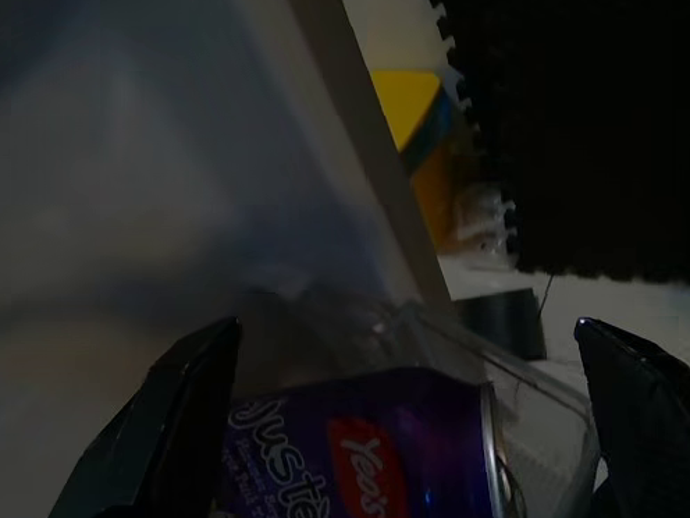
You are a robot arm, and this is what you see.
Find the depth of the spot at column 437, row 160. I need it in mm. 956 millimeters
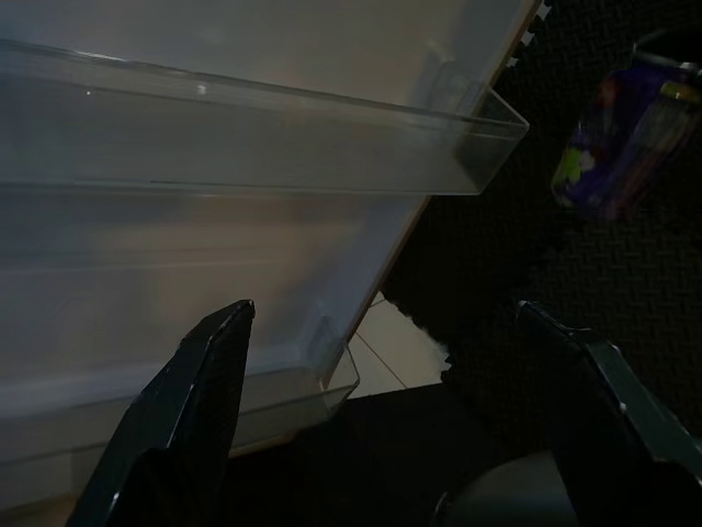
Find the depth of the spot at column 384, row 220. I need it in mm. 433 millimeters
